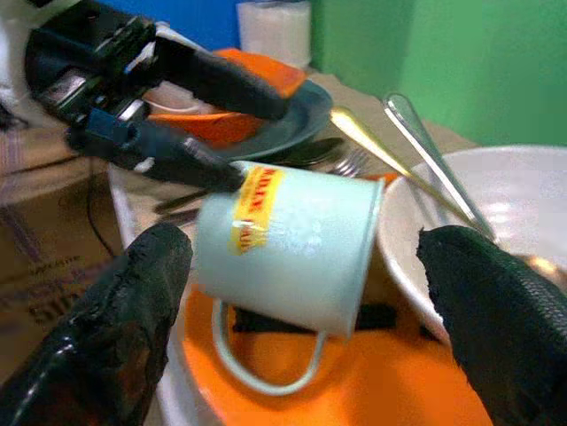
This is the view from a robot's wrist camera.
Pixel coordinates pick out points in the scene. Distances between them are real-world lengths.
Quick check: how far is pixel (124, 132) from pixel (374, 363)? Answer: 15.4 cm
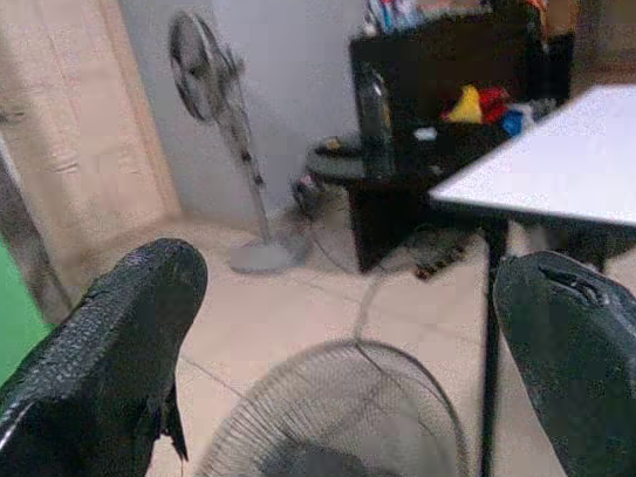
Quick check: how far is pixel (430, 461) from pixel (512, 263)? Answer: 62.0 cm
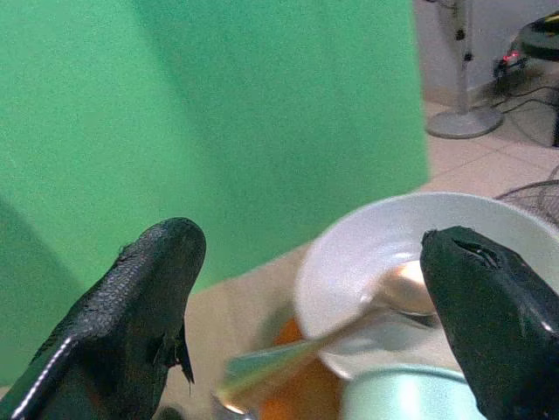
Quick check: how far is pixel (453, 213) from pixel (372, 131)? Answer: 12.8 cm
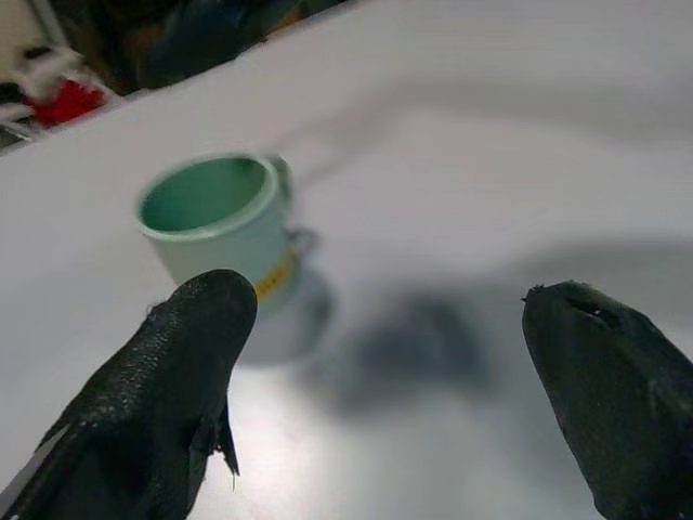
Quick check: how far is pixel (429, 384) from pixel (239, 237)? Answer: 12.9 cm
